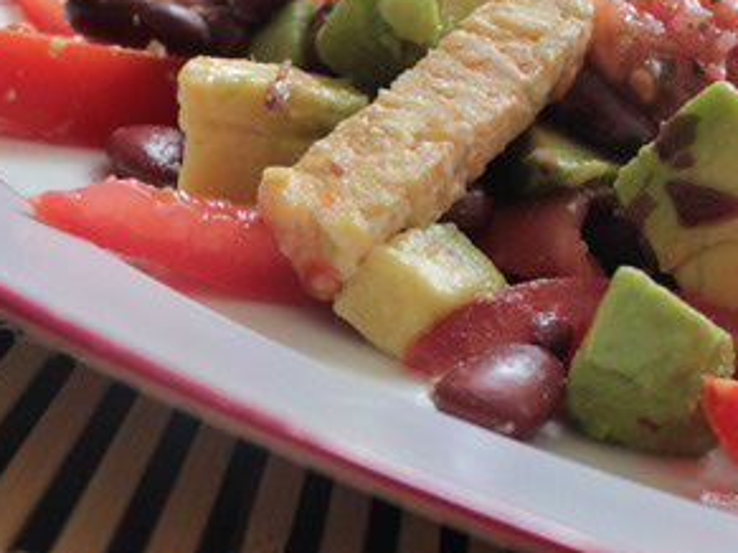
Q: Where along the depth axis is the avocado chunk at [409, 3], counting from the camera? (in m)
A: Roughly 0.268 m.
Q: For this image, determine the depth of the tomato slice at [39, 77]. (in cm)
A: Roughly 27.9 cm.
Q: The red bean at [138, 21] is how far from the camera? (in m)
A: Roughly 0.284 m.
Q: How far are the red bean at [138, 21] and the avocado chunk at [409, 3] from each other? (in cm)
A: Roughly 4.0 cm.
